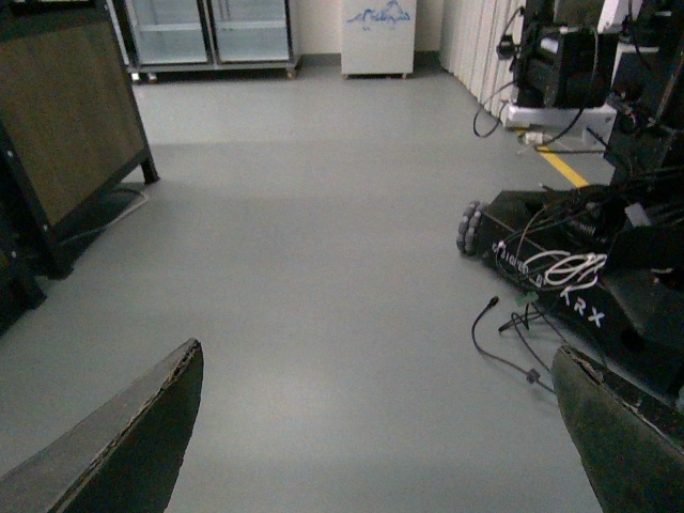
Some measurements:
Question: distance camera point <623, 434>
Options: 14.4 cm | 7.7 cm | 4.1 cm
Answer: 7.7 cm

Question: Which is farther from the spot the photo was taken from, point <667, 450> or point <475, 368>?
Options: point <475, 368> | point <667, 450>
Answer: point <475, 368>

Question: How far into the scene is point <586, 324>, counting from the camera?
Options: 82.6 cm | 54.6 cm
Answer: 82.6 cm

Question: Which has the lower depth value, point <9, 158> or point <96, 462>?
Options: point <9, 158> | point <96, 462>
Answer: point <96, 462>

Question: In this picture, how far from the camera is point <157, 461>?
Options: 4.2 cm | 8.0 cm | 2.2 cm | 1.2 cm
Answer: 8.0 cm

